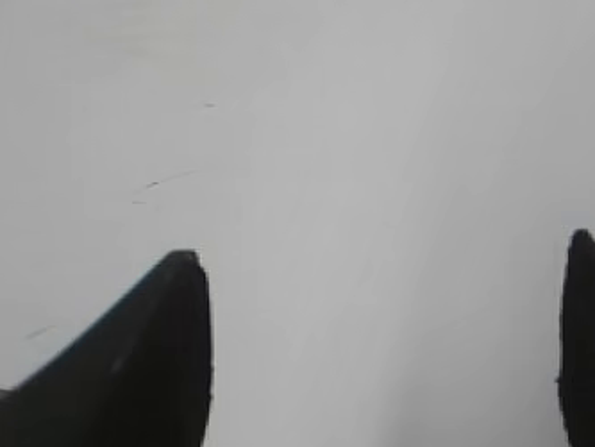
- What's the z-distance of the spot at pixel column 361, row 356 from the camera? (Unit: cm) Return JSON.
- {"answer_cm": 35.5}
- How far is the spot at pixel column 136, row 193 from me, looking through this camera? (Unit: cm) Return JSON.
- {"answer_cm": 40.8}
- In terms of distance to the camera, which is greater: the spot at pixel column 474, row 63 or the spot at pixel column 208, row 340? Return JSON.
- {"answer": "spot at pixel column 474, row 63"}
